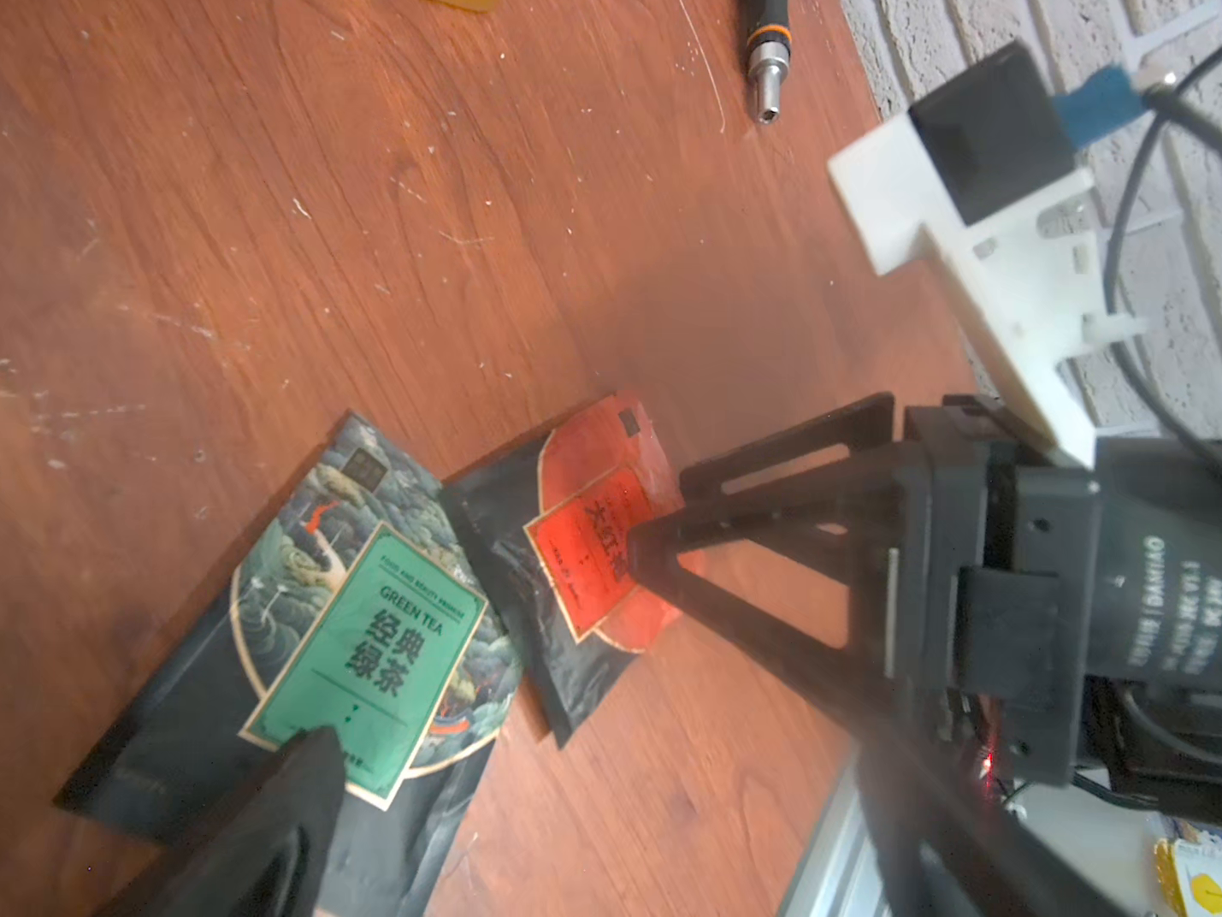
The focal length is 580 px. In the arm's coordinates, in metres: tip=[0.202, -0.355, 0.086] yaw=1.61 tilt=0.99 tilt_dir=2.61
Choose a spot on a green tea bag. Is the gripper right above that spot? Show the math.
Green tea bag: pixel (367, 645)
Going straight down, the gripper lands at: (424, 699)
Gap right in the image: about -0.017 m
Gap up in the image: about 0.013 m
Image right, in the arm's axes = (cos(yaw), sin(yaw)) = (cos(1.61), sin(1.61)) = (-0.039, 0.999)
Image up, in the arm's axes = (-sin(yaw), cos(yaw)) = (-0.999, -0.039)
Move = gap right * image right + gap up * image up = -0.017 * (-0.039, 0.999) + 0.013 * (-0.999, -0.039) = (-0.012, -0.017) m
New position = tip + move = (0.202, -0.355) + (-0.012, -0.017) = (0.190, -0.372) m
Length of the move = sqrt((-0.012)^2 + (-0.017)^2) = 0.021 m
Lined up (within 0.02 m)? 0.021 >= 0.02, so no
